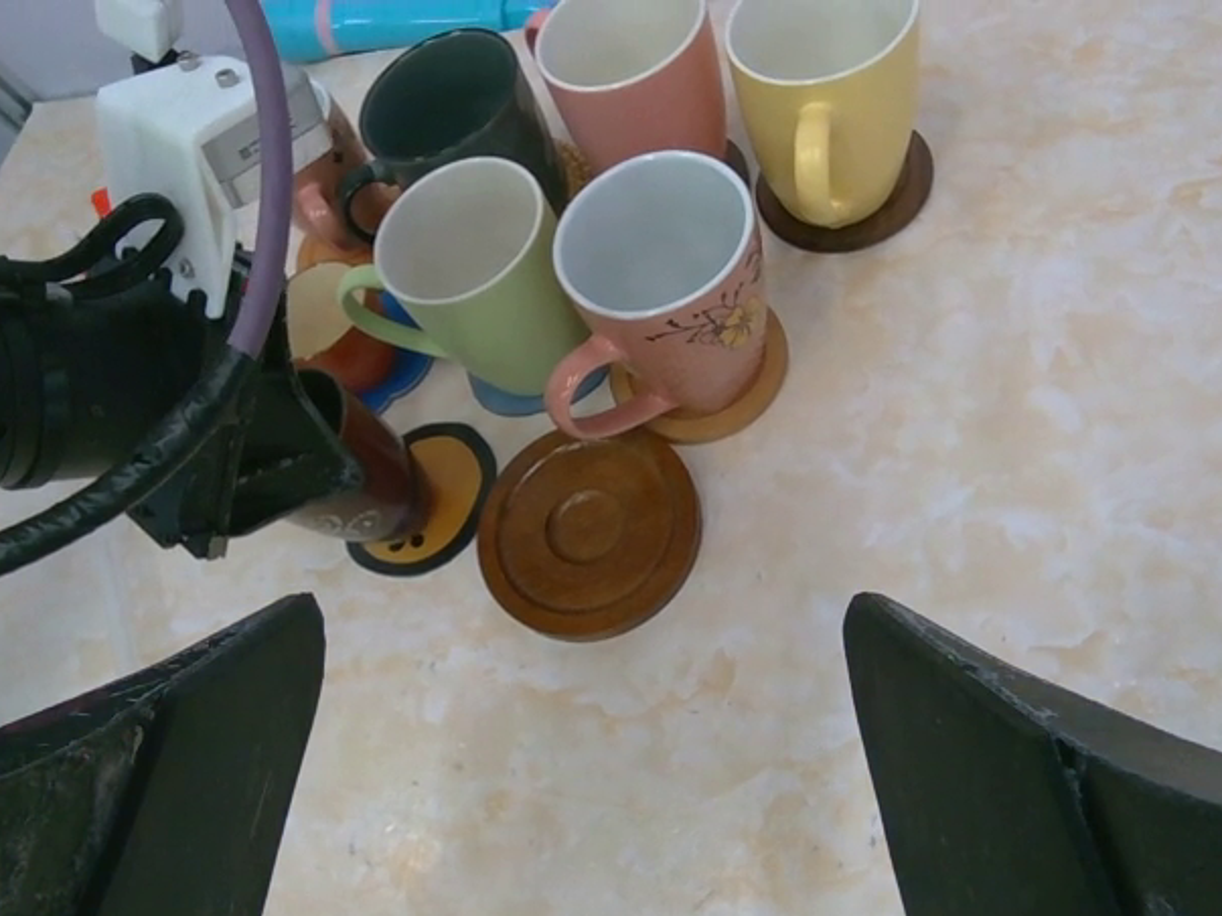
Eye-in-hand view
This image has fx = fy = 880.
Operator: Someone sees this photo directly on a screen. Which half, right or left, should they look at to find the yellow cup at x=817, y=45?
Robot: Right.
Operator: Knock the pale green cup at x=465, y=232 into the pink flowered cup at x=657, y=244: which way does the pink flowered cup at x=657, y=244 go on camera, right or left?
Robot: Right.
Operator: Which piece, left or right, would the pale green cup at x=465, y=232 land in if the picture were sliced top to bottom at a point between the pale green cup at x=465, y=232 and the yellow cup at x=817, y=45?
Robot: Left.
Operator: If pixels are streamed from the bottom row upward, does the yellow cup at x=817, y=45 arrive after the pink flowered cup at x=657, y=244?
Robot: Yes.
